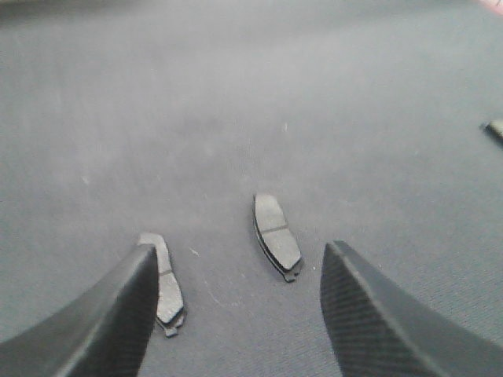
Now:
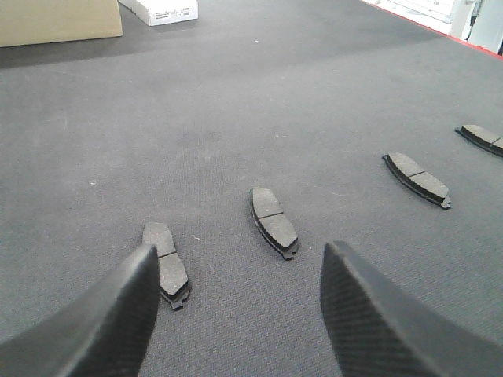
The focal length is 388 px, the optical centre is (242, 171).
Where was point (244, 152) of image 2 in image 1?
[249, 146]
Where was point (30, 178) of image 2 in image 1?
[20, 171]
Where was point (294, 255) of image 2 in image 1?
[296, 277]
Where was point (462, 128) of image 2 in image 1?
[489, 124]
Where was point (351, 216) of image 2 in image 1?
[360, 230]
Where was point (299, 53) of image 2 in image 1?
[315, 17]
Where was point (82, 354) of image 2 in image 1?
on the gripper
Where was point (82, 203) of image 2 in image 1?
[75, 205]
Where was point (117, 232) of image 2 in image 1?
[111, 241]
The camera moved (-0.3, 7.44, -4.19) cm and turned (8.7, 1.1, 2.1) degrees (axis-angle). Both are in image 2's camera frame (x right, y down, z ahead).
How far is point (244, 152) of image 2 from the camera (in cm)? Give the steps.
In image 1: (249, 146)
Lens distortion: small
Without the rotation = (249, 146) rotated by (-8.7, -1.1, -2.1) degrees = (242, 205)
Shift in y = 205 − 152 = 53 px
Pixels from centre = 205 − 171 = 34 px
Depth = (focal length × move down − pixels from centre × move ahead) / shift = (388 × 7.44 − 34 × (-4.19)) / 53 = (2886.72 − (-142.46)) / 53 = 3029.18 / 53 = 57.2 cm
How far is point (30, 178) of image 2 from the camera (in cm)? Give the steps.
In image 1: (20, 171)
Lens distortion: small
Without the rotation = (20, 171) rotated by (-8.7, -1.1, -2.1) degrees = (8, 239)
Shift in y = 239 − 178 = 61 px
Pixels from centre = 239 − 171 = 68 px
Depth = (focal length × move down − pixels from centre × move ahead) / shift = (388 × 7.44 − 68 × (-4.19)) / 61 = (2886.72 − (-284.92)) / 61 = 3171.64 / 61 = 52.0 cm
